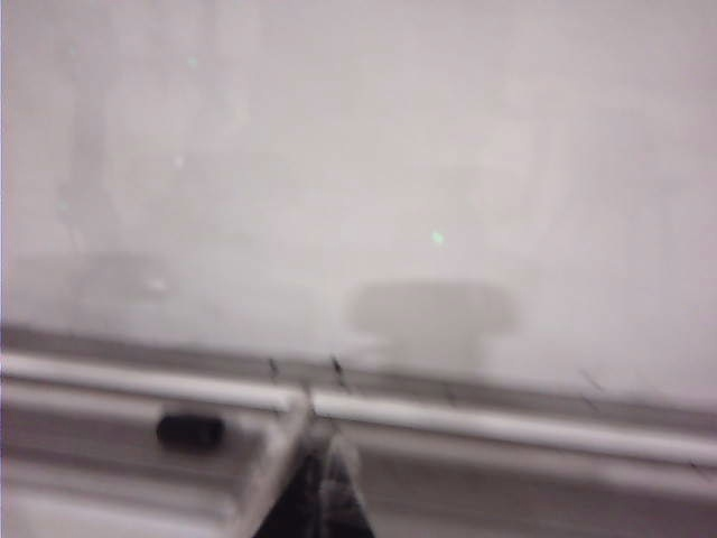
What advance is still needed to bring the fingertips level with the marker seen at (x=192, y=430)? around 132 mm
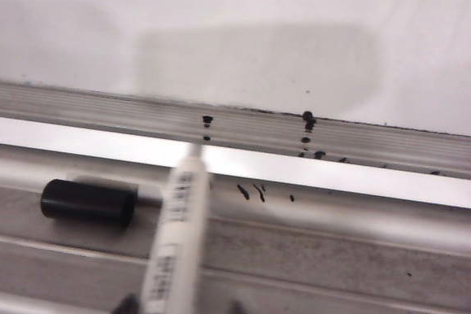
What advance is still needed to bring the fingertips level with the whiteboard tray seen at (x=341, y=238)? around 47 mm
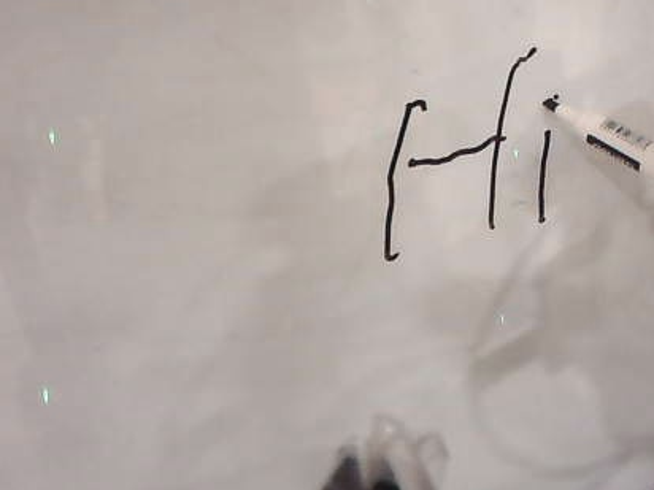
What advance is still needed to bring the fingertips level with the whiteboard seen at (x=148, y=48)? around 195 mm
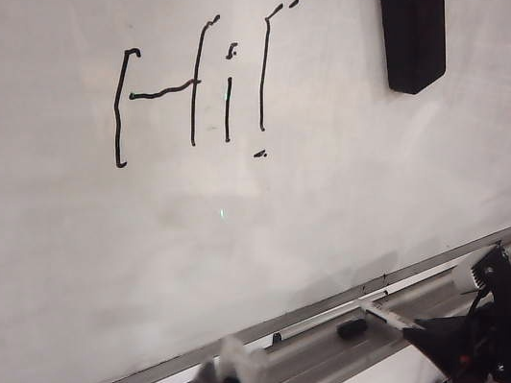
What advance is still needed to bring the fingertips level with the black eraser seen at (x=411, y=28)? around 327 mm
